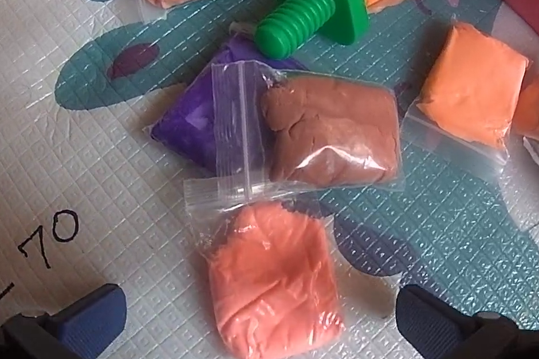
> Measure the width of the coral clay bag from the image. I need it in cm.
Probably around 4.4 centimetres.
